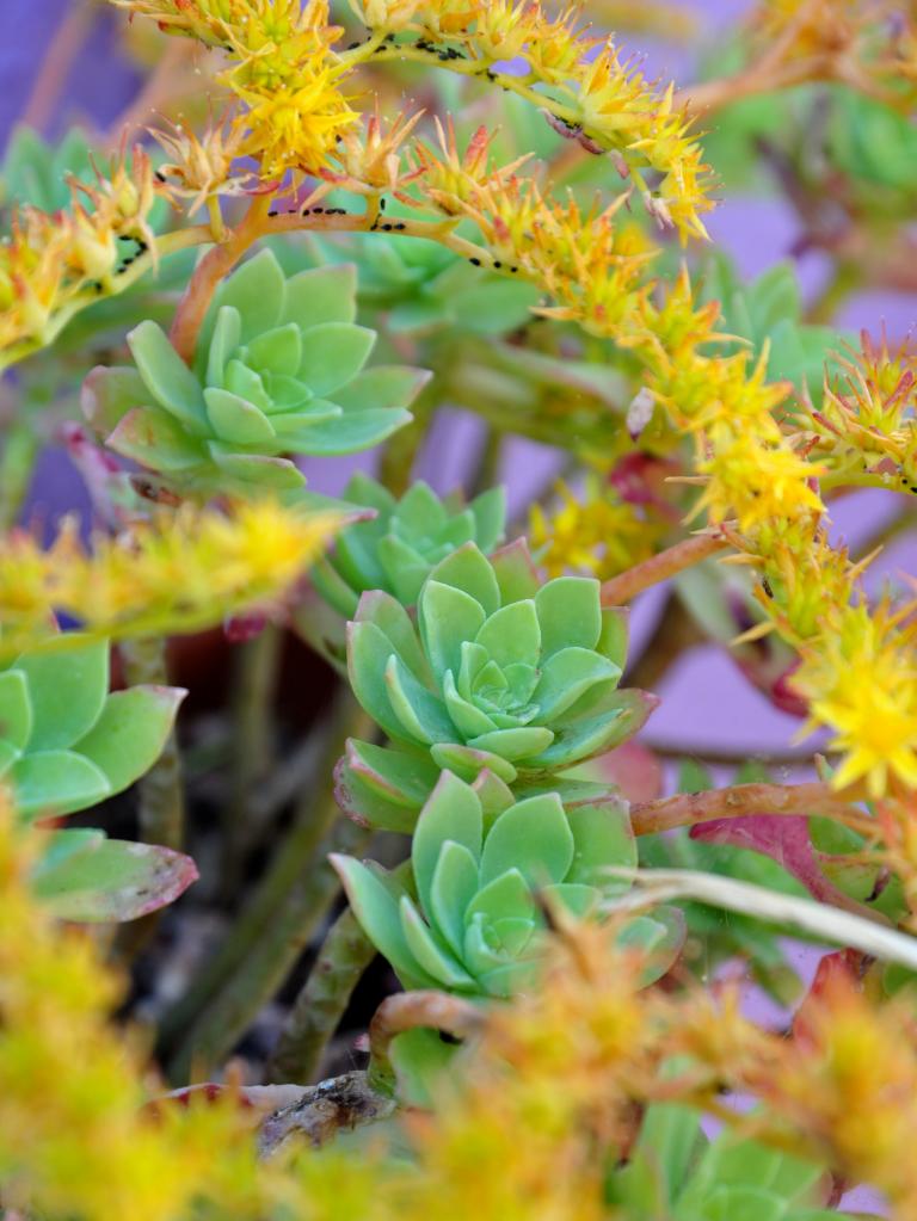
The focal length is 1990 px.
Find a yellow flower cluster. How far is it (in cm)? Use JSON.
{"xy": [591, 534], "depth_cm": 26.3}
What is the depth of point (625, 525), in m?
0.26
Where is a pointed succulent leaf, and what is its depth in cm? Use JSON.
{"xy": [114, 881], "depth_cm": 20.5}
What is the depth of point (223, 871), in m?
0.36
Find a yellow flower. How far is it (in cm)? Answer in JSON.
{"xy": [756, 481], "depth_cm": 20.4}
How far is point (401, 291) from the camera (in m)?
0.28
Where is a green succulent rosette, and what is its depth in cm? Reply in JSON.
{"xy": [494, 899], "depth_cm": 20.8}
